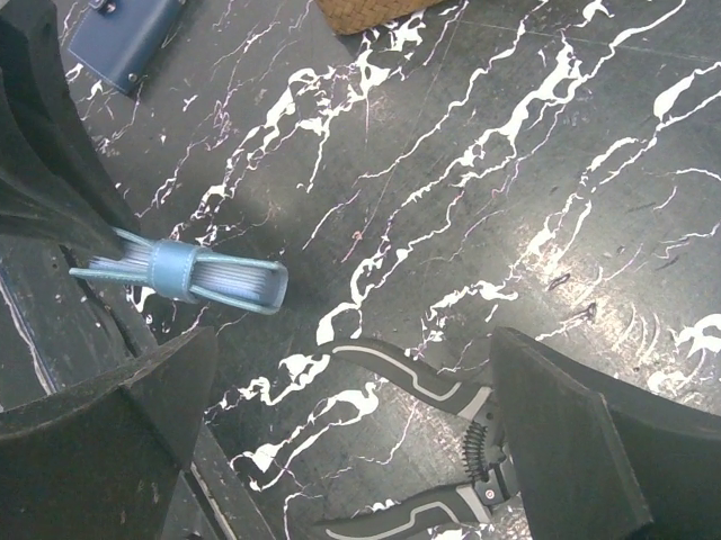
Q1. What's the spatial distance between the spot at [388, 441] and the spot at [318, 461]?
1: 201 millimetres
2: 47 millimetres
3: 23 millimetres
4: 97 millimetres
A1. 2

Q2. Tell me the distance from the viewpoint to the spot at [318, 461].
1: 97 millimetres
2: 519 millimetres
3: 170 millimetres
4: 297 millimetres
A2. 4

Q3. Checking: how far is the spot at [294, 117] from my camera right now?
1: 98 millimetres
2: 53 millimetres
3: 183 millimetres
4: 341 millimetres
A3. 4

Q4. Can you tell how far the spot at [314, 485] is from the camera?
1: 152 millimetres
2: 296 millimetres
A4. 2

Q5. the spot at [176, 356] or the spot at [183, 21] nearer to camera
1: the spot at [176, 356]
2: the spot at [183, 21]
A5. 1

Q6. Which one is closer to the lens, the spot at [388, 441] or the spot at [12, 42], in this image?
1: the spot at [12, 42]
2: the spot at [388, 441]
A6. 1

Q7. Measure the spot at [176, 356] to the spot at [314, 485], straight line.
1: 441 millimetres
2: 211 millimetres
3: 101 millimetres
4: 48 millimetres
A7. 2

Q8. If I drew a straight line from the spot at [294, 117] to the spot at [12, 42], how long would it be?
1: 69 millimetres
2: 114 millimetres
3: 190 millimetres
4: 42 millimetres
A8. 3

